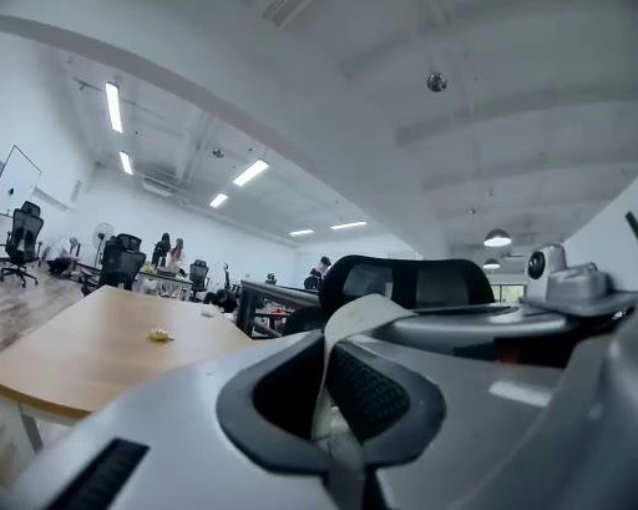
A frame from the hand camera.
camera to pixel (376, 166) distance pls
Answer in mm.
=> The depth is 2439 millimeters.
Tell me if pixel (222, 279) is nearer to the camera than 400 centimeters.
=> No.
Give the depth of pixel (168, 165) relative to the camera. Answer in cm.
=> It's 415.2 centimeters away.
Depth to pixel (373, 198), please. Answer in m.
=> Pixel (373, 198) sits about 2.380 meters away.
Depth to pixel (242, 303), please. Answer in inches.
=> 49.4 inches.
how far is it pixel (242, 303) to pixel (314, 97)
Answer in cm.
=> approx 204.7 centimeters
